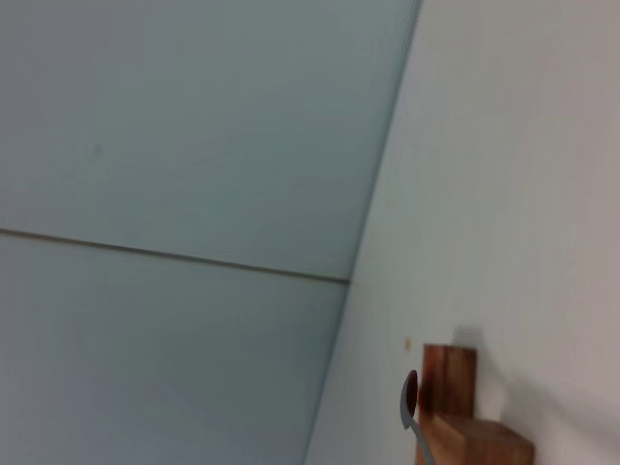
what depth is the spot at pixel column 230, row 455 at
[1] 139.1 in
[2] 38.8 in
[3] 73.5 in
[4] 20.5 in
[4] 20.5 in
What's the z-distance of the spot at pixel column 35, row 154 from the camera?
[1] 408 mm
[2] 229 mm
[1] 408 mm
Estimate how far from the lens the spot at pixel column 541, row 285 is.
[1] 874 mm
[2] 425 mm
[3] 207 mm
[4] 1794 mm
[3] 207 mm
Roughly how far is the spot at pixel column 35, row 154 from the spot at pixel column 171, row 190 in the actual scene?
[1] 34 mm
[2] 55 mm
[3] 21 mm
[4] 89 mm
[4] 89 mm
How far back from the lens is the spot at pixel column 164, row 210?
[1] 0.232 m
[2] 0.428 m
[2] 0.428 m
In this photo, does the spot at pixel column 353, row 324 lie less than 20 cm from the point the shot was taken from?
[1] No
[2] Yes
[1] No
